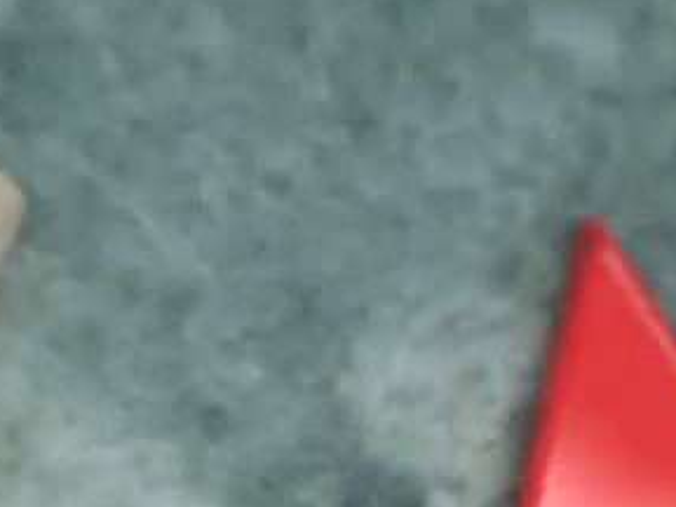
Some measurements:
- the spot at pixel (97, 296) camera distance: 109 millimetres
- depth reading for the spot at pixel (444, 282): 103 millimetres
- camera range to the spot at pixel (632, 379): 94 millimetres
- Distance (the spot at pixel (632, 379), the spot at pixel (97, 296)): 53 millimetres
